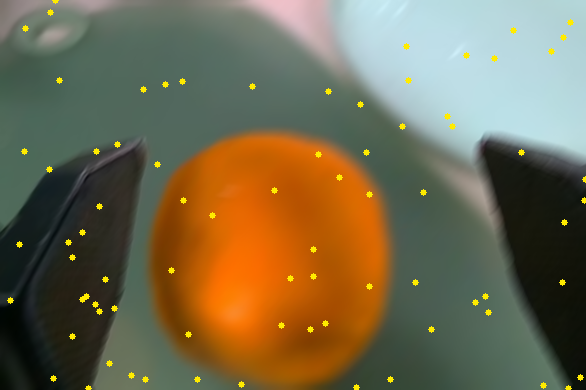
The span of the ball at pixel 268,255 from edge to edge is 2.4 in.
